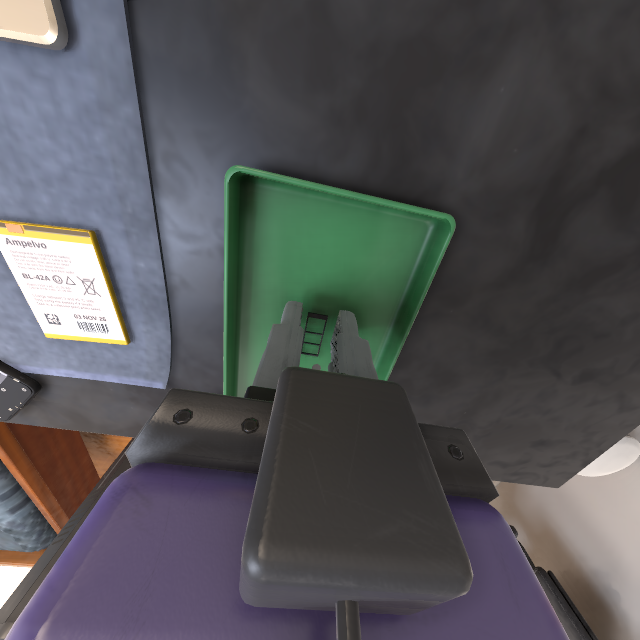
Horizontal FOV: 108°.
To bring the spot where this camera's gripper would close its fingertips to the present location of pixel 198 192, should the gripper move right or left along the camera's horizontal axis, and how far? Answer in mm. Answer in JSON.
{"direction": "left", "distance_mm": 71}

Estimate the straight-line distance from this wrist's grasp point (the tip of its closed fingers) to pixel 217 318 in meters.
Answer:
0.080

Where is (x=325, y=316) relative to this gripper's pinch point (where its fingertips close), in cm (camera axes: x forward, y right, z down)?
(1.3, 0.6, -0.5)

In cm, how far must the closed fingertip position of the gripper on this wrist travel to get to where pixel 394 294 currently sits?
5.9

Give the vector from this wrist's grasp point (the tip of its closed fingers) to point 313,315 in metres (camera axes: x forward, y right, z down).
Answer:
(0.013, -0.003, -0.006)

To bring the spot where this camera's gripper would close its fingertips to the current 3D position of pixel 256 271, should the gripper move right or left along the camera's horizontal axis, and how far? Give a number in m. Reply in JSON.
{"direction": "left", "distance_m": 0.041}

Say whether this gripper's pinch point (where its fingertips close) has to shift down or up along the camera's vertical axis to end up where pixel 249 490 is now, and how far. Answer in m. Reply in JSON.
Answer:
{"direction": "down", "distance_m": 0.035}

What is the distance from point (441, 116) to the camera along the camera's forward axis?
0.121 metres

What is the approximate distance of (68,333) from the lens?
17.6 cm

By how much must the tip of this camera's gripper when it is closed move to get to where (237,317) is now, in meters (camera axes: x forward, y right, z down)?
(0.015, -0.060, -0.004)

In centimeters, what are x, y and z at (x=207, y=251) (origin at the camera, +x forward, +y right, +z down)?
(15.4, -7.5, -4.6)

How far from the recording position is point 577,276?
16.2 cm

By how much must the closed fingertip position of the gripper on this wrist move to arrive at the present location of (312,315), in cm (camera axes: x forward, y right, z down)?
(1.3, -0.4, -0.6)

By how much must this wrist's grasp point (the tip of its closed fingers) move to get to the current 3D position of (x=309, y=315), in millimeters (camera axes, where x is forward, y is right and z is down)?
(13, -6, -6)

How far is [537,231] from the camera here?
148mm

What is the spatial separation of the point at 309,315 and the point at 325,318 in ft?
0.040

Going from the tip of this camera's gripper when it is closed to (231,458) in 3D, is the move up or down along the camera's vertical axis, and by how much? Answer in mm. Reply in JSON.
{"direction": "down", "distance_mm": 31}

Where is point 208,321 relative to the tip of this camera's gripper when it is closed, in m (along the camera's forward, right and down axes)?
(0.021, -0.085, -0.001)
